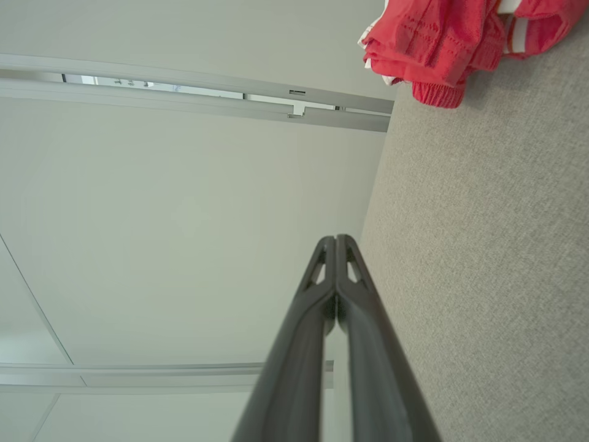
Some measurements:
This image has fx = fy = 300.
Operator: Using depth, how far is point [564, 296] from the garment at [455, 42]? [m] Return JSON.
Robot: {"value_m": 0.140}
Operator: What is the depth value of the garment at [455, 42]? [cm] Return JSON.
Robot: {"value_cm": 15.0}
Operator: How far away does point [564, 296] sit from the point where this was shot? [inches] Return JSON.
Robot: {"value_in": 5.2}
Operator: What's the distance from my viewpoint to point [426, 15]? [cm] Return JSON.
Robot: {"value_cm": 14.6}
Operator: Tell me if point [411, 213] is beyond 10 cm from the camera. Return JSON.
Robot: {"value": true}
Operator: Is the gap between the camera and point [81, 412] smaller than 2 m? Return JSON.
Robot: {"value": true}
